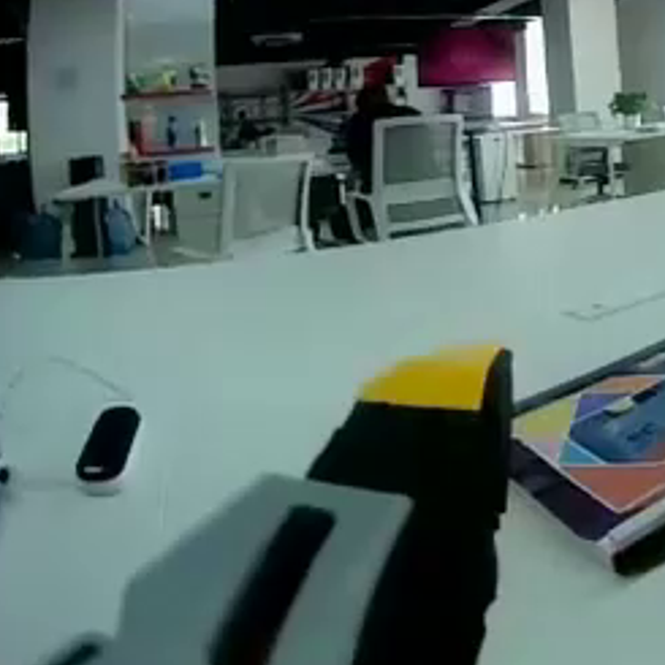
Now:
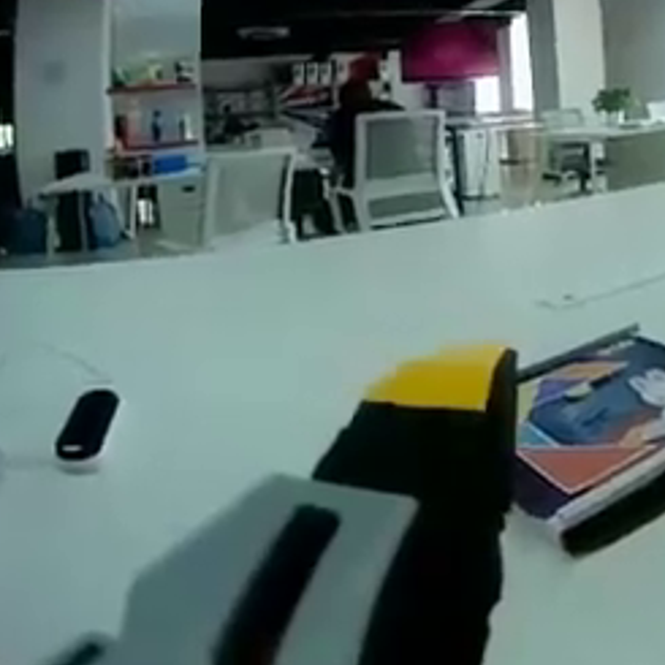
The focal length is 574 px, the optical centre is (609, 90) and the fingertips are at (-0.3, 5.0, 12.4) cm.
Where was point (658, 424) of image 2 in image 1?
out of view
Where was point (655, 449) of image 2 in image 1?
out of view
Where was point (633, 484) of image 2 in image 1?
out of view
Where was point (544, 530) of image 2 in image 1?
[594, 552]
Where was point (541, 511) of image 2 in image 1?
[591, 533]
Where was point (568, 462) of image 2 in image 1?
[614, 480]
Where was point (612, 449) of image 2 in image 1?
[659, 465]
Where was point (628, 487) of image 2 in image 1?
out of view
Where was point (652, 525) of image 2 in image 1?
out of view
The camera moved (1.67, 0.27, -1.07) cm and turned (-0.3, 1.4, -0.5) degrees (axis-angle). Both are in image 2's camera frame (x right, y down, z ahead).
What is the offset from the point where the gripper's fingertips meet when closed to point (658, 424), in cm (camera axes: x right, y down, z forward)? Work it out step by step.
Same point in image 1: out of view, so can't triangulate
Depth: about 32.7 cm
Right of the camera: about 3.2 cm
Down from the camera: about 21.7 cm
From the fingertips = (right, down, depth) - fingertips = (3.2, 21.7, 32.7) - (-0.3, 5.0, 12.4) = (3.5, 16.7, 20.3) cm
Would the fingertips close on that exact spot? no
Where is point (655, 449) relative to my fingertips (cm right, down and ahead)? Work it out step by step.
Same point in image 1: out of view, so can't triangulate
Depth: about 29.9 cm
Right of the camera: about 2.8 cm
Down from the camera: about 21.7 cm
From the fingertips = (right, down, depth) - fingertips = (2.8, 21.7, 29.9) - (-0.3, 5.0, 12.4) = (3.1, 16.7, 17.5) cm
Would the fingertips close on that exact spot? no
